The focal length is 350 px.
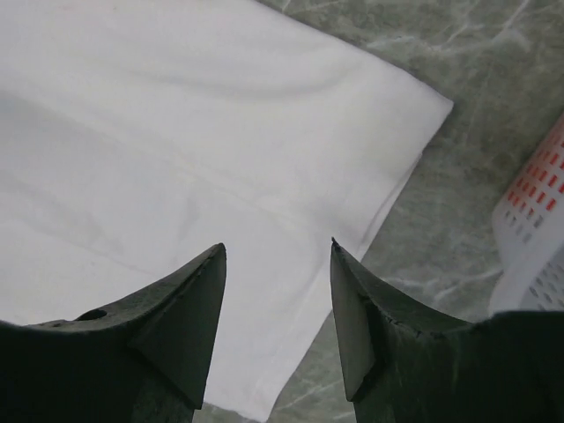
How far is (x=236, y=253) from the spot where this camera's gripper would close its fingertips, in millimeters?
152

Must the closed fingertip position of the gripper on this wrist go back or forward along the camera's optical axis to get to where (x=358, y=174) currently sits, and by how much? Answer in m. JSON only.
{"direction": "forward", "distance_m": 0.109}

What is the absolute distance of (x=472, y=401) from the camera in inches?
1.56

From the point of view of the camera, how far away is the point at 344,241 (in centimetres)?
28.1

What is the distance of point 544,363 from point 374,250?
25.7 cm

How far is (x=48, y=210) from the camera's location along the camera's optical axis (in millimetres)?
294

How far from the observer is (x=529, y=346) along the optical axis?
1.25 inches

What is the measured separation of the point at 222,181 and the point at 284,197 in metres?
0.050

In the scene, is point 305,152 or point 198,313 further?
point 305,152

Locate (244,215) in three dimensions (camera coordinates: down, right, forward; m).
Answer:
(0.005, -0.036, 0.280)

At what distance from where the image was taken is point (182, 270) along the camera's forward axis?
110 millimetres

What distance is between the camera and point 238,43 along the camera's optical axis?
0.757ft

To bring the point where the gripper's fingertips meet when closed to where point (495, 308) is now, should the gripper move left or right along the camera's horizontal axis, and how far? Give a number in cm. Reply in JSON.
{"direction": "right", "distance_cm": 10.8}

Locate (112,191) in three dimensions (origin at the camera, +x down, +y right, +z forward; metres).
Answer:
(-0.015, -0.145, 0.282)

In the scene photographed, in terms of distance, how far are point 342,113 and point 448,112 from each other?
7.2 centimetres

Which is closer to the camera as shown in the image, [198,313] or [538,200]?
[198,313]

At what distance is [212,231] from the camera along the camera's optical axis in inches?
11.36

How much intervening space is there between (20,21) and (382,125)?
26.1 cm

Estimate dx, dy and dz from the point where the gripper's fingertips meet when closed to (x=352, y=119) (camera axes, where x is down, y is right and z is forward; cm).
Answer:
(-8.2, 5.0, 9.5)

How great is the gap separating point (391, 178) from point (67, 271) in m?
0.300

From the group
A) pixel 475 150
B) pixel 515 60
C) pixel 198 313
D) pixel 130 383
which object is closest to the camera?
pixel 130 383

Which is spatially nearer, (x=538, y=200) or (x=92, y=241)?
(x=538, y=200)

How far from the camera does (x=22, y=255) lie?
1.036 ft

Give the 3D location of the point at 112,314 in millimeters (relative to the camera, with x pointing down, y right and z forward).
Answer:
(23, -40, 77)

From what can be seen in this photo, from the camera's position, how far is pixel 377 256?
28.5cm

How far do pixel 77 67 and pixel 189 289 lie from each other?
0.754ft

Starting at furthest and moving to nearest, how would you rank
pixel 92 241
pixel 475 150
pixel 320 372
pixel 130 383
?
pixel 320 372 → pixel 92 241 → pixel 475 150 → pixel 130 383
